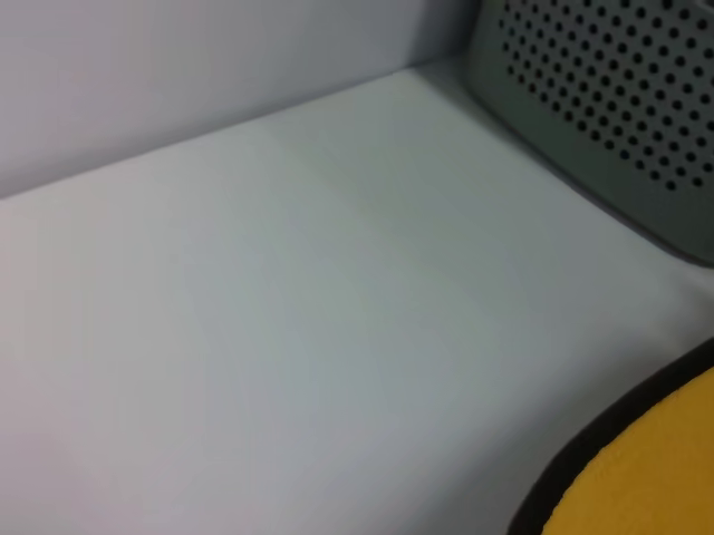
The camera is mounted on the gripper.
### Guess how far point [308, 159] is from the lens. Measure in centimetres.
about 38.6 centimetres

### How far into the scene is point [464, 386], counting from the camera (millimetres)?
about 300 millimetres

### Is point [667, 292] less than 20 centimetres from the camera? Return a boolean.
false

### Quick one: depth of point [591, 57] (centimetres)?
about 37.8 centimetres

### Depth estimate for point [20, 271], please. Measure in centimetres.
about 30.1 centimetres

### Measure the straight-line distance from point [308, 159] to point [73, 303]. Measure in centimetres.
about 15.3 centimetres

